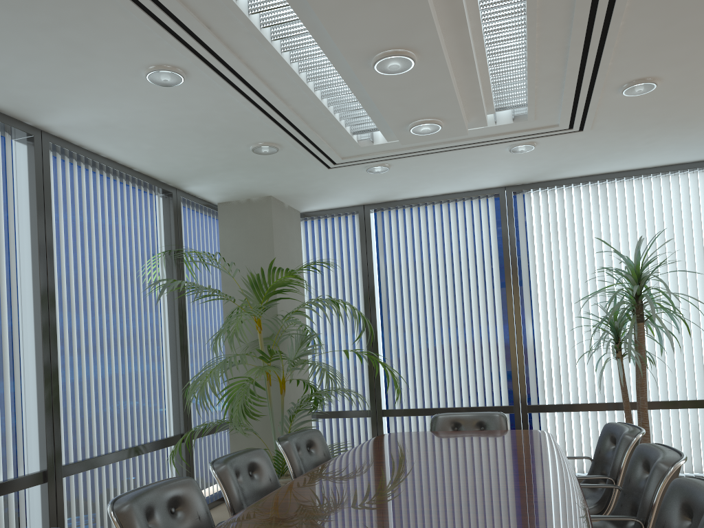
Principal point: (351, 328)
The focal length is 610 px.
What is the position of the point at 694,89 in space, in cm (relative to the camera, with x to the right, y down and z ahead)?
(228, -159, 404)

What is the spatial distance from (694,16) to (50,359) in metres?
4.26

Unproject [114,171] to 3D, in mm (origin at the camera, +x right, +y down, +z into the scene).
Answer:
(-1895, -1252, 4837)

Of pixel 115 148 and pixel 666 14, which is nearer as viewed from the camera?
pixel 666 14

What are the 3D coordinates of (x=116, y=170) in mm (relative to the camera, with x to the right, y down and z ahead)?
(-1872, -1253, 4820)

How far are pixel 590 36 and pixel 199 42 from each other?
2051 mm

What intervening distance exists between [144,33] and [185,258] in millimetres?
3175

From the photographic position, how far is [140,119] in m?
3.99

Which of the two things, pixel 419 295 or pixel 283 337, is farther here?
pixel 419 295

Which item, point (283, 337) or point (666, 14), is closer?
point (666, 14)

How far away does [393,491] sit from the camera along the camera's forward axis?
2.90 metres

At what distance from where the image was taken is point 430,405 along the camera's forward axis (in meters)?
6.59

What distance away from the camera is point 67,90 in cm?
351

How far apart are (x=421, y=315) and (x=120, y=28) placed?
4.33m

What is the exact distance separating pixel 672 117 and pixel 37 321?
15.6 ft

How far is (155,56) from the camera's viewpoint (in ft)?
10.4

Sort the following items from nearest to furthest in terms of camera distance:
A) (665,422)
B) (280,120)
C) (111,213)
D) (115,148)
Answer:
(280,120), (115,148), (111,213), (665,422)

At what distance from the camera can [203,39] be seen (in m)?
3.02

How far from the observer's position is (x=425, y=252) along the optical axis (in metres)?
6.59

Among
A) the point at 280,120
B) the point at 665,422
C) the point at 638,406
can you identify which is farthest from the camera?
the point at 665,422

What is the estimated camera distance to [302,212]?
6.89m

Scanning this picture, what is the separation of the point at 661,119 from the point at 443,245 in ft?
8.23

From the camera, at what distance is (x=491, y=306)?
20.9 feet
